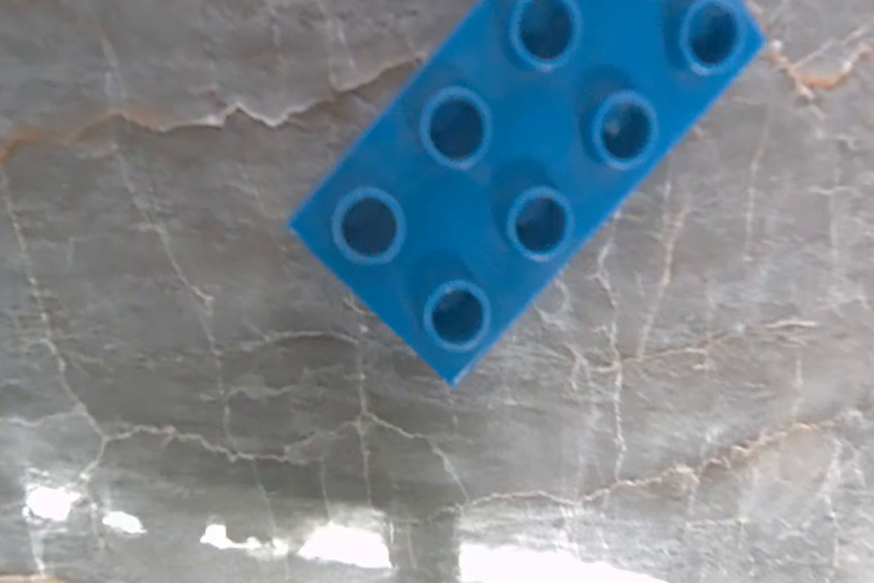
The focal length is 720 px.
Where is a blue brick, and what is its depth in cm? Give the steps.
Pixel: (605, 42)
Edges: (453, 31), (632, 190)
Size in the image = √((632 − 453)² + (190 − 31)²) = 239 px
Real size ≈ 3.1 cm
Depth = focal length × real size ÷ size in the image = 720 × 3.1 ÷ 239 = 9.3 cm
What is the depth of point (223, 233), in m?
0.109
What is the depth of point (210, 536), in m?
0.121
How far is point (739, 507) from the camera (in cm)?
14.2
